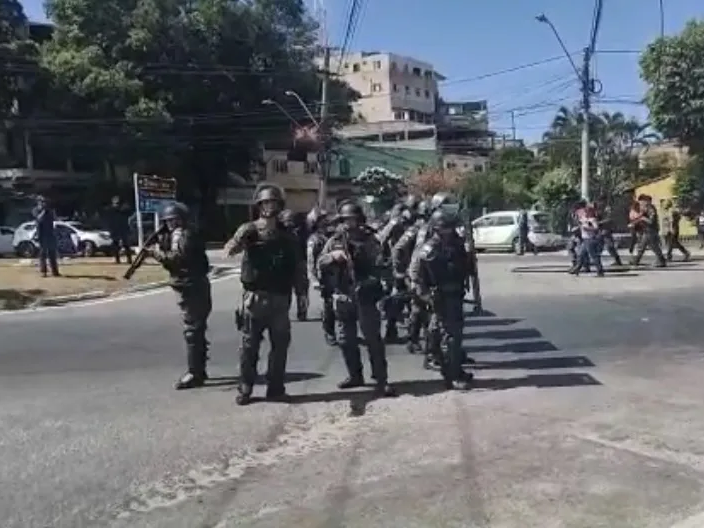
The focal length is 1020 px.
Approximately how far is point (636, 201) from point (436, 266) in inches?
685

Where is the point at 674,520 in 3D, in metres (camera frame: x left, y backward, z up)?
(-1.60, -5.06, -1.28)

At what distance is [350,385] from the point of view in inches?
345

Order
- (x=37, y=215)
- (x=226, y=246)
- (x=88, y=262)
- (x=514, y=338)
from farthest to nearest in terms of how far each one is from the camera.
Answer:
(x=88, y=262), (x=37, y=215), (x=514, y=338), (x=226, y=246)

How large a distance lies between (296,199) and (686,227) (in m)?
31.1

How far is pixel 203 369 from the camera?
914 centimetres

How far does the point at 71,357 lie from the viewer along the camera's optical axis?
1120cm

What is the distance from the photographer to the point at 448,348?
8.64m

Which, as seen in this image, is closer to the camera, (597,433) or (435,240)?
(597,433)

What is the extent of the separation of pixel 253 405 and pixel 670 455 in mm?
3291

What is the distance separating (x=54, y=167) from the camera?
1977 inches

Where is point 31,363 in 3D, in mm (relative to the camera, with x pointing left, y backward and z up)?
(3386, -10831, -1051)

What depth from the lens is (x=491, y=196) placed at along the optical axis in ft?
187

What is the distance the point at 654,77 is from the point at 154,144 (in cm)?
2208

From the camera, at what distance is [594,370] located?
9.39 m

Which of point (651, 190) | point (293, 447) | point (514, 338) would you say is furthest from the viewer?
point (651, 190)

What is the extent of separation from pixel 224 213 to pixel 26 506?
51.4m

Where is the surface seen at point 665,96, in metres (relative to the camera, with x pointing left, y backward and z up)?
(-9.93, -32.22, 5.31)

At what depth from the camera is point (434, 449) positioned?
21.2ft

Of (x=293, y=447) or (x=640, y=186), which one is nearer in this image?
(x=293, y=447)

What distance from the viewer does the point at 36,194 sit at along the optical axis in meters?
48.4

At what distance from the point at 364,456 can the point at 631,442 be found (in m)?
1.75

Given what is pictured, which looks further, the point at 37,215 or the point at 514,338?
the point at 37,215
